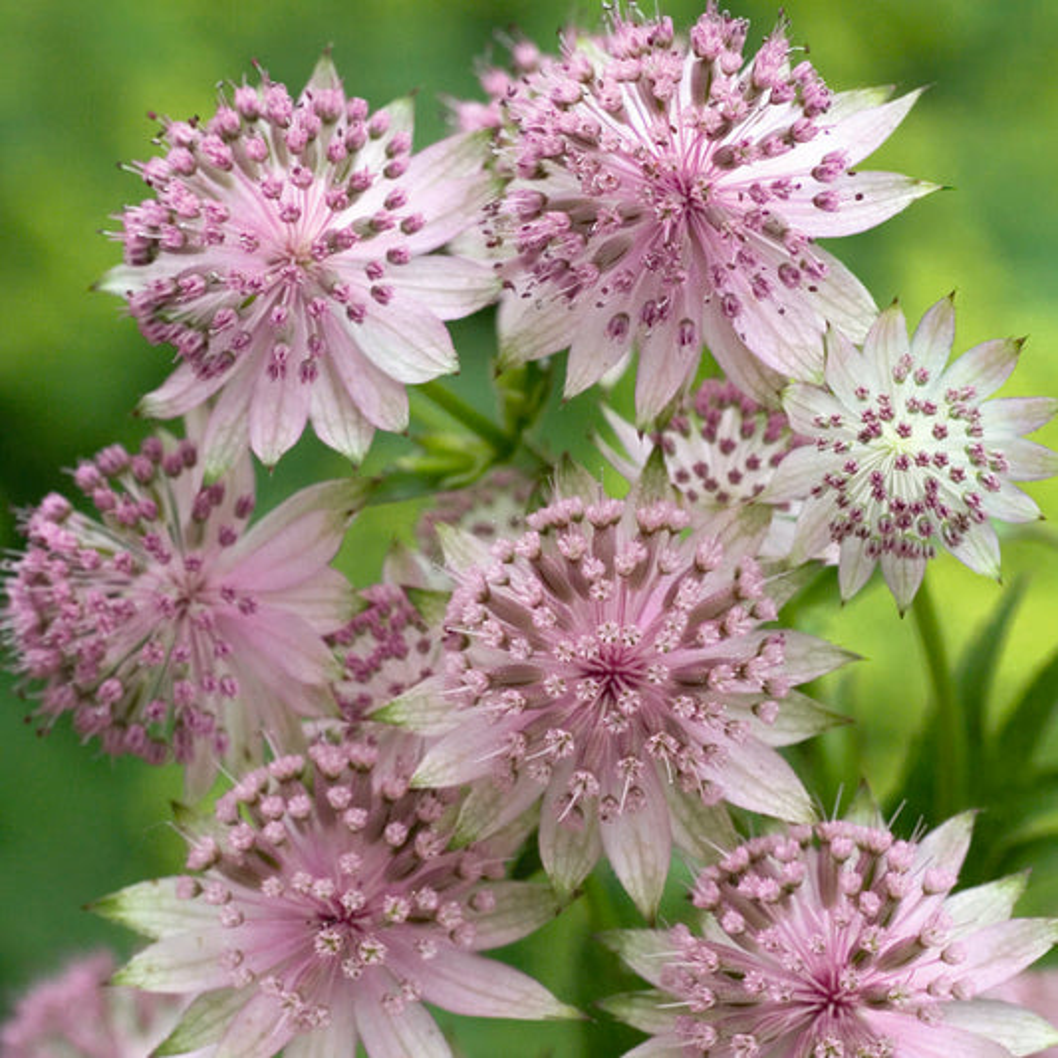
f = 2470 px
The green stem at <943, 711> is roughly 2 mm across.
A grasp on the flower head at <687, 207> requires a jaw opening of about 32 mm.
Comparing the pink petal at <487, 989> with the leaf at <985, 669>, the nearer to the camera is the pink petal.
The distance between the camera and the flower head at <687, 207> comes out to 178 mm.
